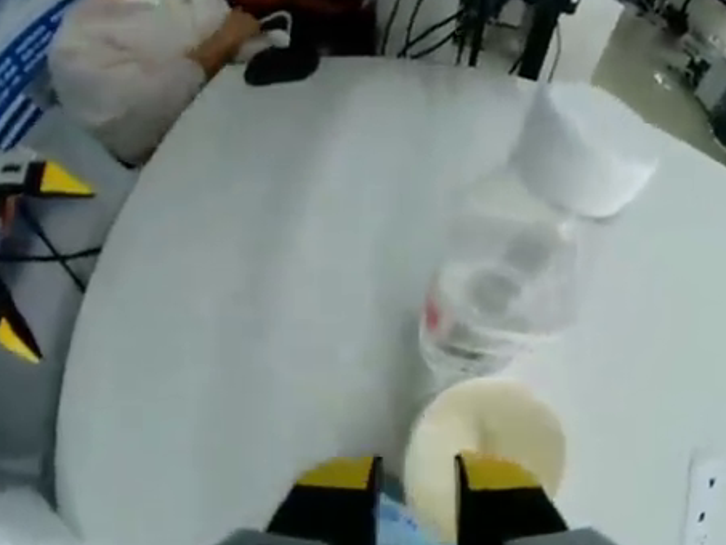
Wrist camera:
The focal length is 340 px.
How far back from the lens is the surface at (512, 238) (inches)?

3.3 in

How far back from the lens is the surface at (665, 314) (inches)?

8.0 in

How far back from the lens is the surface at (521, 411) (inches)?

4.9 in

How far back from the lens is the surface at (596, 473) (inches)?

6.2 in

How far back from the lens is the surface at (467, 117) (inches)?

12.4 in

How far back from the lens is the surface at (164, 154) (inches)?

12.9 in

